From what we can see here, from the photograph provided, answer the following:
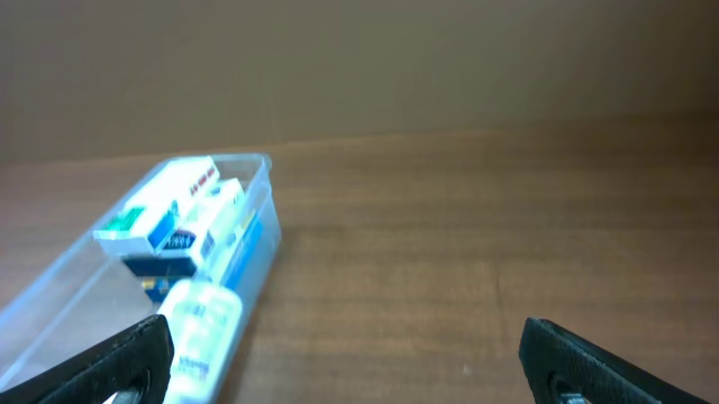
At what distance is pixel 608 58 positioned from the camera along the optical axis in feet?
1.635

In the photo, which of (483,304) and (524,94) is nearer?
(483,304)

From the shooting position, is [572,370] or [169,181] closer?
[572,370]

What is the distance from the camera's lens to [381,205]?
1.469 ft

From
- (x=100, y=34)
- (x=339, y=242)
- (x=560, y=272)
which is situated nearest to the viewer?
(x=560, y=272)

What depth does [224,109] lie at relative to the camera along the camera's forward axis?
593 mm

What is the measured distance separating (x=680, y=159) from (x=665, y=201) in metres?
0.100

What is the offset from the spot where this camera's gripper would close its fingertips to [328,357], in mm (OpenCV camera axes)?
(-22, 93, 200)

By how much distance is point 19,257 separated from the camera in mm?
455

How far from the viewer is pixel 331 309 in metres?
0.333

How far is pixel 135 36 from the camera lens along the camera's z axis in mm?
532

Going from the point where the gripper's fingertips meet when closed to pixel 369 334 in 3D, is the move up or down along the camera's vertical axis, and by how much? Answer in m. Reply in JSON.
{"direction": "down", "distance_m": 0.079}

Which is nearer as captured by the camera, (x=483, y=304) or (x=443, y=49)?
(x=483, y=304)

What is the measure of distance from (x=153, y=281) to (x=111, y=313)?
0.041 meters

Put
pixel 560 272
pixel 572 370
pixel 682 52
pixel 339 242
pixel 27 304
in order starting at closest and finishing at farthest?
pixel 572 370
pixel 27 304
pixel 560 272
pixel 339 242
pixel 682 52

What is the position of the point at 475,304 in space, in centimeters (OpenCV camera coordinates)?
(10.4, 9.1, 31.7)

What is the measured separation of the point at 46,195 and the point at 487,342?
0.679 m

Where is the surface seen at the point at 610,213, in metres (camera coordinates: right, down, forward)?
(0.272, 0.014, 0.387)

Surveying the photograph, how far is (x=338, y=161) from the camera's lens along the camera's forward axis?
55.2cm

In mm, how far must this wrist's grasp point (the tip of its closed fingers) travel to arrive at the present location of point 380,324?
231

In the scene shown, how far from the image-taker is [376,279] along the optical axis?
355 mm

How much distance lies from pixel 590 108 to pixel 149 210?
0.596 m

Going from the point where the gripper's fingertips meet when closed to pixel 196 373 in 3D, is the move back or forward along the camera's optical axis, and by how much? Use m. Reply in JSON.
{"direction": "forward", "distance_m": 0.167}

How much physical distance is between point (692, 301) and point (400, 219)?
264 millimetres

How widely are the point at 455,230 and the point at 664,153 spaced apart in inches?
12.17

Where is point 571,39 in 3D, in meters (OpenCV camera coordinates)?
(0.290, -0.217, 0.487)

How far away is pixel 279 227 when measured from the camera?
16.27 inches
